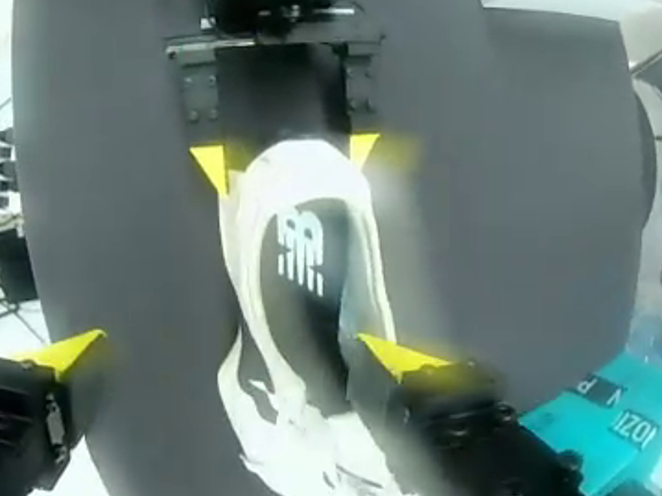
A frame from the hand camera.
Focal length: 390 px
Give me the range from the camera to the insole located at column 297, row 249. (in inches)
9.7 in
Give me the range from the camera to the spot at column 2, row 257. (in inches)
28.8 in
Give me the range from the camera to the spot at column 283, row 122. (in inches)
10.4 in
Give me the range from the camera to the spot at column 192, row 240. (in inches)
10.3 in
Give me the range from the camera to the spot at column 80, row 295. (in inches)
9.7 in
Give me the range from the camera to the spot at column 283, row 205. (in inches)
6.9 in
